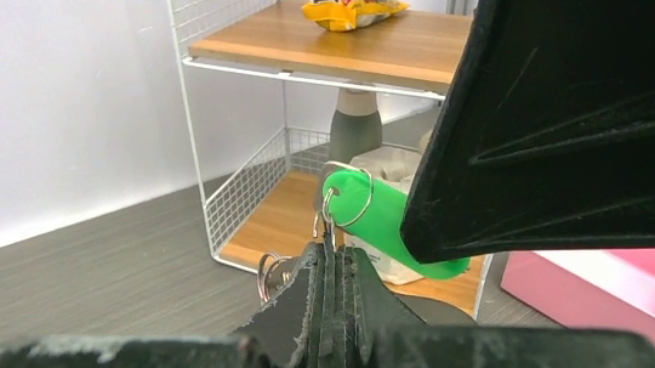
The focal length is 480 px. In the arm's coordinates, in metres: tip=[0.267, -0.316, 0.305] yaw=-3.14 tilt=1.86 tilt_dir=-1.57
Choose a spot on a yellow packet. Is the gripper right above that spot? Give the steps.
Yellow packet: at (340, 9)
Going straight down, the gripper lands at: (337, 258)
Error right in the image ≈ 0.000 m
Error up in the image ≈ 0.335 m
Image right, in the arm's axes = (cos(yaw), sin(yaw)) = (cos(-3.14), sin(-3.14)) = (-1.000, -0.002)
Image up, in the arm's axes = (-sin(yaw), cos(yaw)) = (0.002, -1.000)
Move = error right × image right + error up × image up = 0.000 × (-1.000, -0.002) + 0.335 × (0.002, -1.000) = (0.001, -0.335) m
Goal = tip + move = (0.267, -0.316) + (0.001, -0.335) = (0.268, -0.651) m
Distance to move = √(0.001² + (-0.335)²) = 0.335 m
Lined up (within 0.02 m)? 0.335 ≥ 0.02, so no
